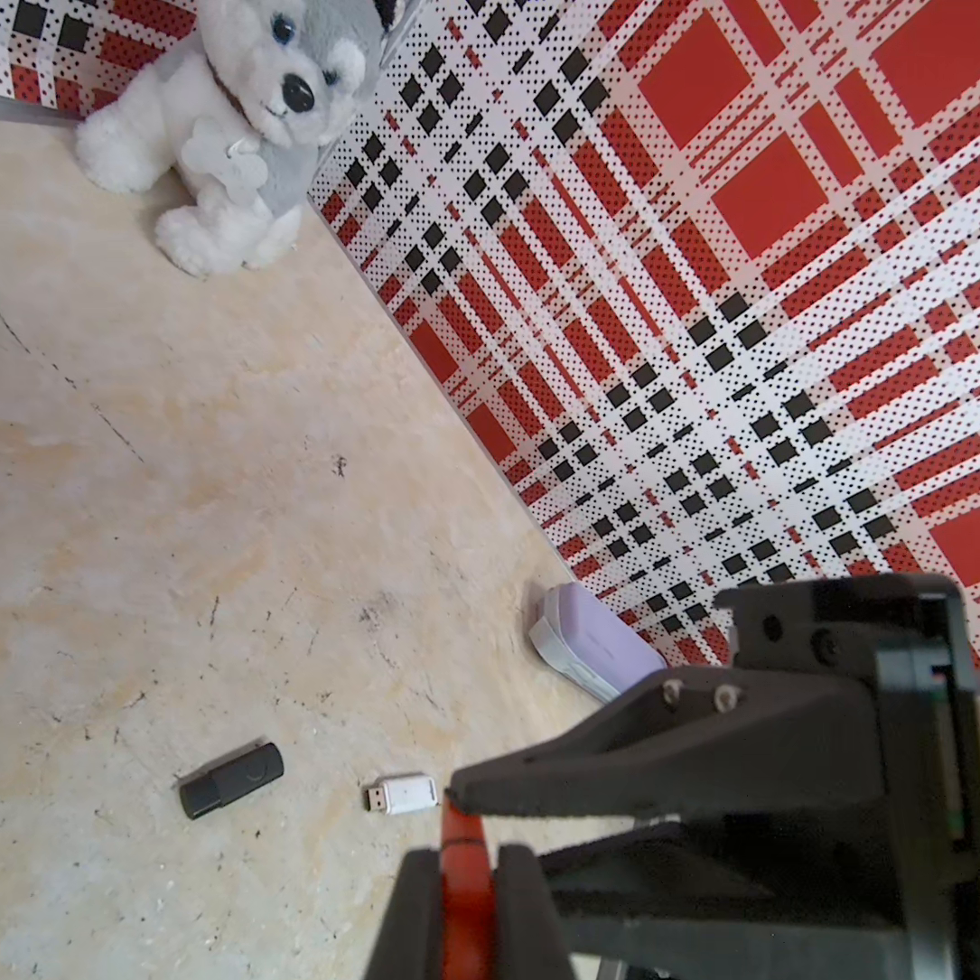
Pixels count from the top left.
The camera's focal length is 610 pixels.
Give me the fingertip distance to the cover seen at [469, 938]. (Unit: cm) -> ~1.4 cm
